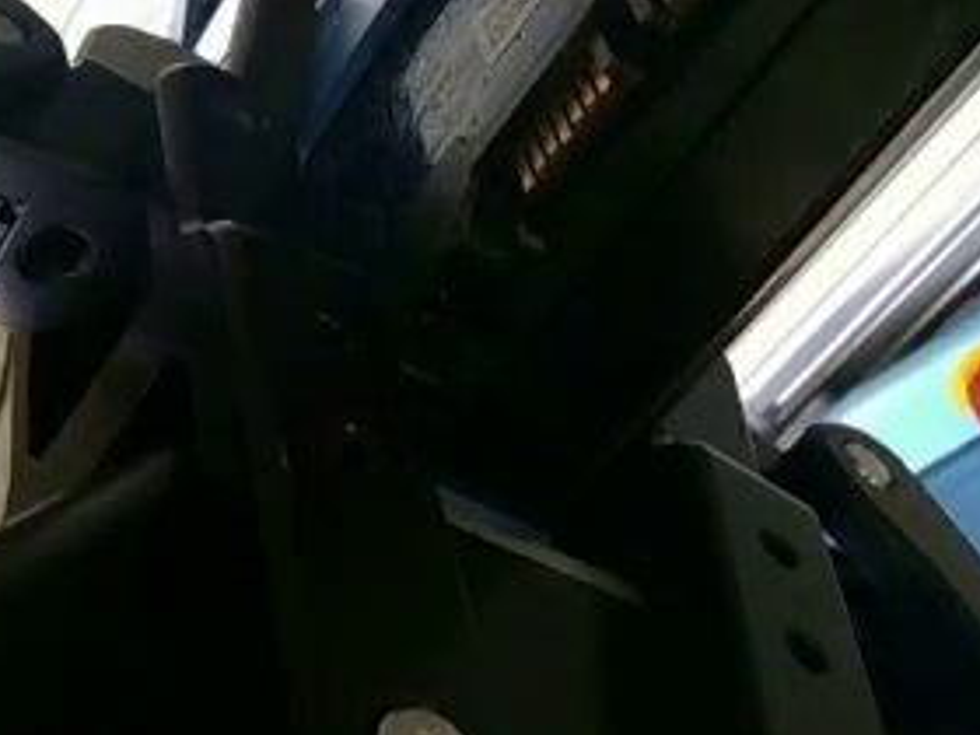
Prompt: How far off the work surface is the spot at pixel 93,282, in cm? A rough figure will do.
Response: around 37 cm

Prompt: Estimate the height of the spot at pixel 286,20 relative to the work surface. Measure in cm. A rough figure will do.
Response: around 32 cm

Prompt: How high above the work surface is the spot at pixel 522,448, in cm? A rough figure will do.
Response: around 37 cm

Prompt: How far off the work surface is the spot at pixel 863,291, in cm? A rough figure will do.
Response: around 0 cm

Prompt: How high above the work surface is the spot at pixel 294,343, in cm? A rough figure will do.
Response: around 38 cm

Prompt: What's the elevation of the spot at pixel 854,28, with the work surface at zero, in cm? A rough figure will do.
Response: around 37 cm

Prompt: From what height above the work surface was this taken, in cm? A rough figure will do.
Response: around 45 cm

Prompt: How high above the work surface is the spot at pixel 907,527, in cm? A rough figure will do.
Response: around 37 cm

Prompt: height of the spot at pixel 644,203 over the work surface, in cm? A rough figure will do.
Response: around 37 cm

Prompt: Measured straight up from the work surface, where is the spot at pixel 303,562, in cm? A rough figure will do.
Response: around 40 cm

